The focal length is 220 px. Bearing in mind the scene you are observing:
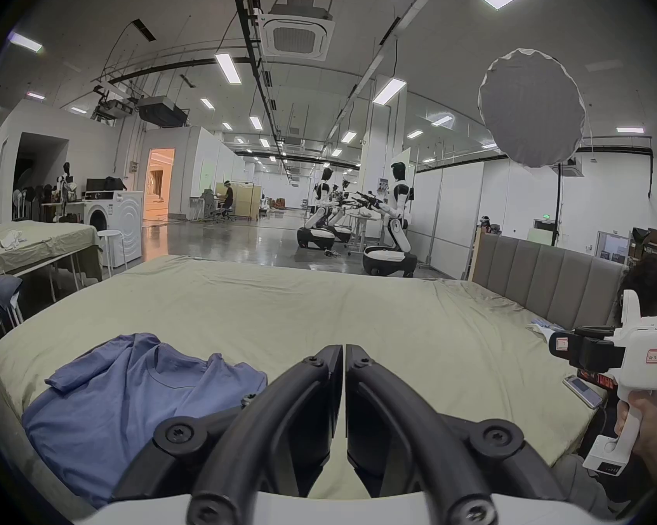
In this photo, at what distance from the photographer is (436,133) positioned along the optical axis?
23.396 feet

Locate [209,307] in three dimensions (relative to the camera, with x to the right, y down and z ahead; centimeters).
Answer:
(-37.3, 14.4, 62.4)

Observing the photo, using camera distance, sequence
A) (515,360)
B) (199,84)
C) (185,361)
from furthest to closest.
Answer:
1. (199,84)
2. (515,360)
3. (185,361)

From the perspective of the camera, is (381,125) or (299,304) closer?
(299,304)

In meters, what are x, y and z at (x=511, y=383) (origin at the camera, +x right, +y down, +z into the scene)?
(0.443, 0.308, 0.362)

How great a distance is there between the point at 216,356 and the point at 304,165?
8.548m

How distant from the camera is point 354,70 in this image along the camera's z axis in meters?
4.838

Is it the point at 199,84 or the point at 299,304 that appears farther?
the point at 199,84

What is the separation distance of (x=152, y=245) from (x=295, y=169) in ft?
19.898

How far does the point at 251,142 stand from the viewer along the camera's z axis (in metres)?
7.764

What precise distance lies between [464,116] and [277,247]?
8360 millimetres

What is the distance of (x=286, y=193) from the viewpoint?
801.2 cm

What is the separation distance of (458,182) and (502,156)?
19.144 ft

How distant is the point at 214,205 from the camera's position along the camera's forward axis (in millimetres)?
6298

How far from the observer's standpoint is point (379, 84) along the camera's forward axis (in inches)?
203.62

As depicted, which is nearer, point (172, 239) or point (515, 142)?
point (515, 142)

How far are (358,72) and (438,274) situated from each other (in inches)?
244.48

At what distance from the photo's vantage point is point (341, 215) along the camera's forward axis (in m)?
5.381

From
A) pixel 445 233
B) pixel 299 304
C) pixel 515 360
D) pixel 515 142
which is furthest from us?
pixel 445 233

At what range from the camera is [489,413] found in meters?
0.290

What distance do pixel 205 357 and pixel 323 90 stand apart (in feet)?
27.230

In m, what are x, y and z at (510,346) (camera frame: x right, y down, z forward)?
(0.585, 0.286, 0.520)

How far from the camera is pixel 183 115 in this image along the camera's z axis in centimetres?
502.2
